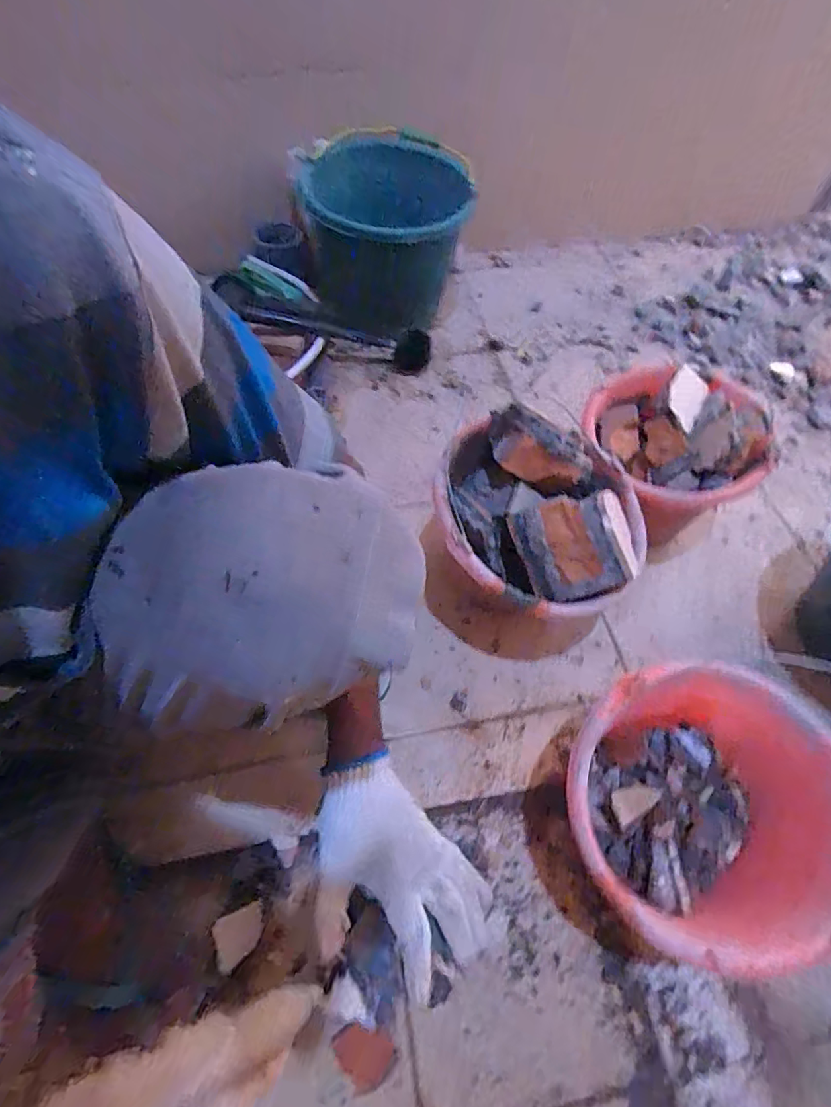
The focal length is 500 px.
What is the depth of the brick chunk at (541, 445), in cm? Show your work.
Edge pixels: (491, 416), (591, 475)
True size ≈ 13.0 cm
Apparent size = sqrt((591 - 491)^2 + (475 - 416)^2) = 116 px
Distance from the camera = focal length * true size / apparent size = 500 * 13.0 / 116 = 56.0 cm
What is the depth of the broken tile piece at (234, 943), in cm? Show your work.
Edge pixels: (263, 907), (215, 956)
True size ≈ 6.7 cm
Apparent size = sqrt((263 - 215)^2 + (956 - 907)^2) = 69 px
Distance from the camera = focal length * true size / apparent size = 500 * 6.7 / 69 = 48.6 cm
